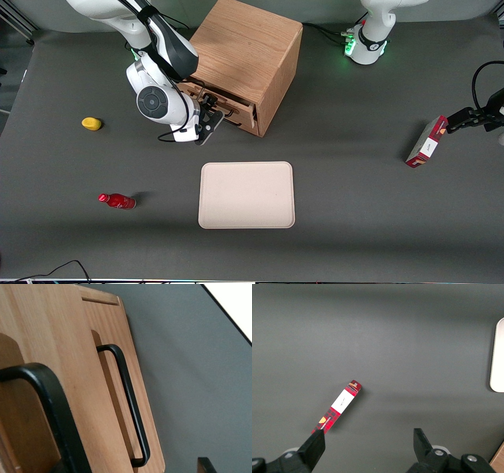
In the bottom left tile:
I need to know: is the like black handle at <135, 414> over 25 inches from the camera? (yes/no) No.
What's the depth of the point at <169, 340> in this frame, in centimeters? 35.7
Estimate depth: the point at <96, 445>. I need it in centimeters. 19.3
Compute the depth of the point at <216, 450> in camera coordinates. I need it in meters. 0.365
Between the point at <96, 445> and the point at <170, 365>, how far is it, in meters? 0.219
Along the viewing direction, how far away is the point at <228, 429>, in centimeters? 34.7
